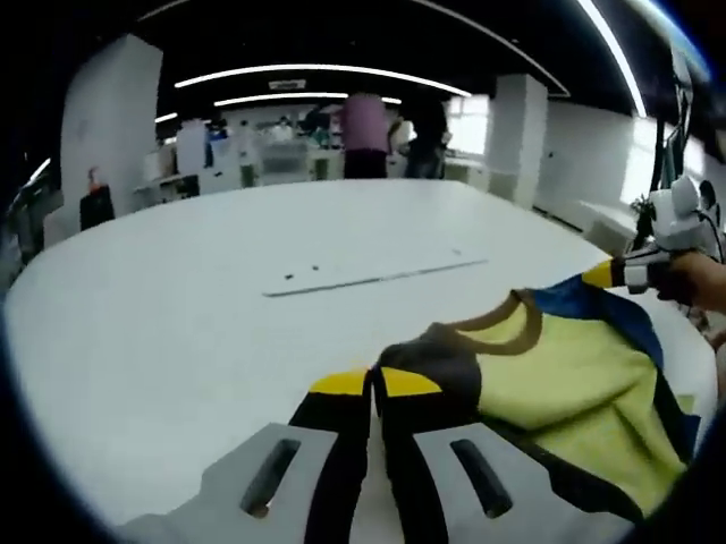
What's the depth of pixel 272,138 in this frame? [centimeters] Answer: 168.7 centimeters.
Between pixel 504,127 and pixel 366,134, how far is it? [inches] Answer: 129.9 inches.
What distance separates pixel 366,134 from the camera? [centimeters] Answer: 169.0 centimeters.
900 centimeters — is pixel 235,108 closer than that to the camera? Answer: Yes.
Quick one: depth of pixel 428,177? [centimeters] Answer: 207.6 centimeters.
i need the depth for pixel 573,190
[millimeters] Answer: 3141 millimeters.
